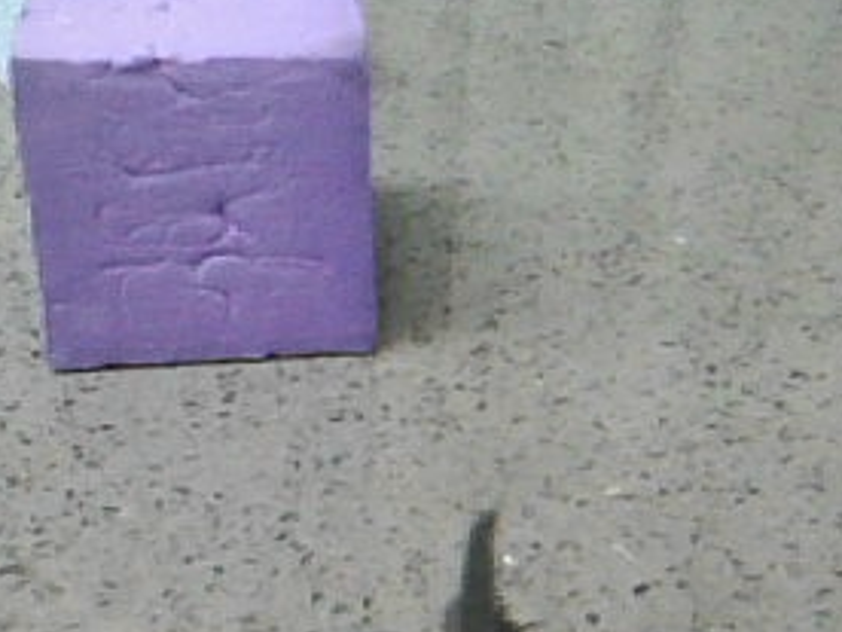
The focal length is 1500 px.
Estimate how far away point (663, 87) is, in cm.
38.1
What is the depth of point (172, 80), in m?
0.244
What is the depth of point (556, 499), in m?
0.239
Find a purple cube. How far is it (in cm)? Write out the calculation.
Position in the image: (187, 71)
Endpoints: (22, 156), (367, 141)
Apparent span = √((367 − 22)² + (156 − 141)²) = 345 px
Actual span ≈ 5.7 cm
Depth = focal length × actual span / apparent span = 1500 × 5.7 / 345 = 24.8 cm
